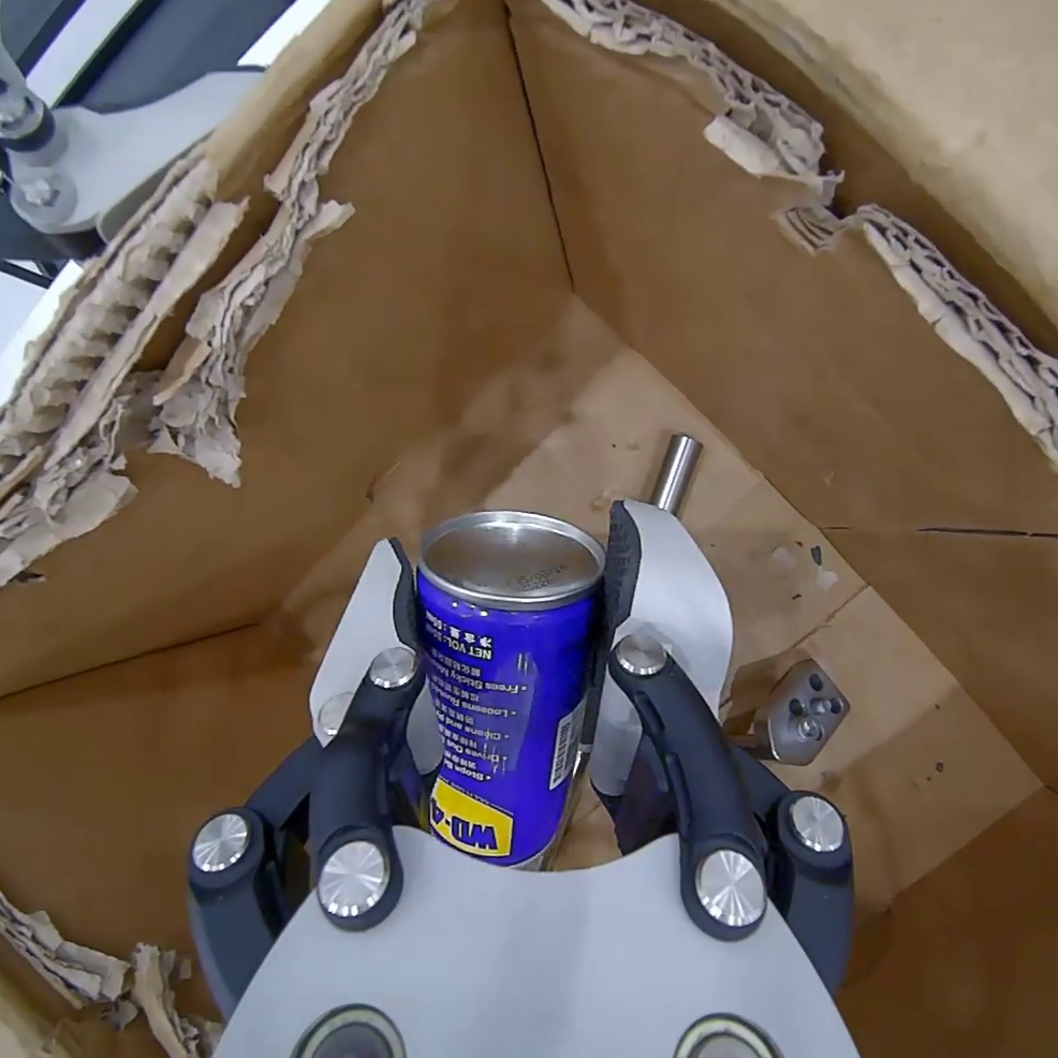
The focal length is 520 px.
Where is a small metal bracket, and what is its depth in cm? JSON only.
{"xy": [802, 718], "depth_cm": 19.8}
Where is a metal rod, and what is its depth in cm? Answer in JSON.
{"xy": [678, 470], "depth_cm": 21.1}
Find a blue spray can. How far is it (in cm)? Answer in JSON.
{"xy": [505, 669], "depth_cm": 10.5}
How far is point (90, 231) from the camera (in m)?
0.088
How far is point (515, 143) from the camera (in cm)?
12.1
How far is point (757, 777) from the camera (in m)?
0.076
